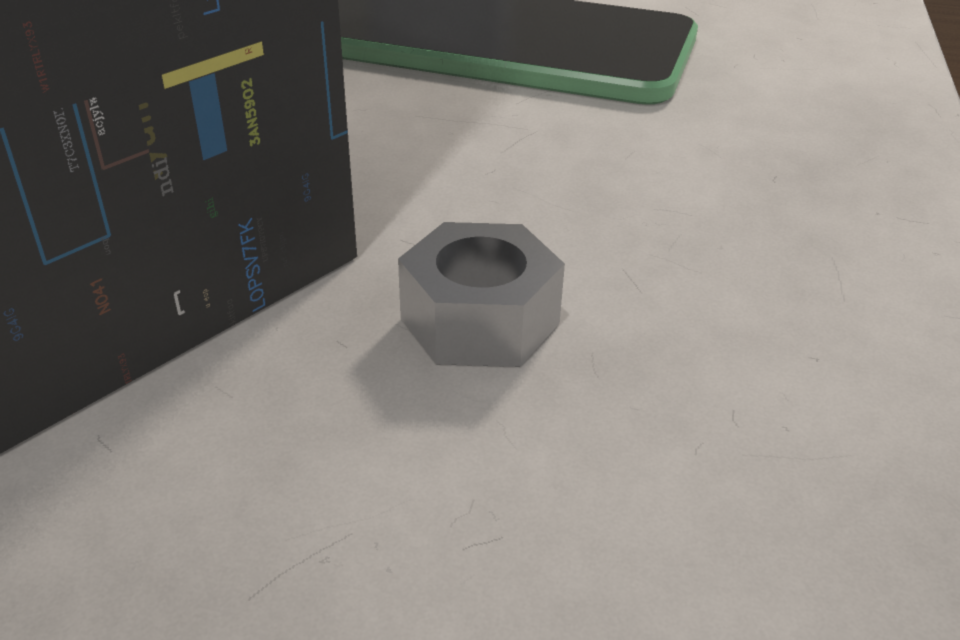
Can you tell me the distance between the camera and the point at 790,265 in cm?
23.7

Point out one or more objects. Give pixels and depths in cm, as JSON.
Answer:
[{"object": "phone", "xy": [526, 43], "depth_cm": 33.2}]

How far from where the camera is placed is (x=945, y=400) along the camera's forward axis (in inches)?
7.75

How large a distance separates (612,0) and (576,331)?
0.232 metres

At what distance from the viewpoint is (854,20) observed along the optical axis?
0.381 metres

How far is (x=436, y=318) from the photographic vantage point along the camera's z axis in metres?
0.195

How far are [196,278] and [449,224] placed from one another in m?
0.058

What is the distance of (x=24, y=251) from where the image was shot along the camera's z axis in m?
0.165

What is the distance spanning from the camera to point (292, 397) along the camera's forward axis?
0.194 metres

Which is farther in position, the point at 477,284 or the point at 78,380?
the point at 477,284

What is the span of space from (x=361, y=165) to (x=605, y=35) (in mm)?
119

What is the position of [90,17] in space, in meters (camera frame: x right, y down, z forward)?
(-0.066, -0.051, 0.156)

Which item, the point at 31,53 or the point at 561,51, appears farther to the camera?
the point at 561,51

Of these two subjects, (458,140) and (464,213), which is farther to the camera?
(458,140)

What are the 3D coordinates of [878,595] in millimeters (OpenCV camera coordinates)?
(68, 47, 157)

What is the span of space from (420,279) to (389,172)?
8.2cm

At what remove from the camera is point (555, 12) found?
359 millimetres

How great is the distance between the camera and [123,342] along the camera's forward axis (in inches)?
7.48
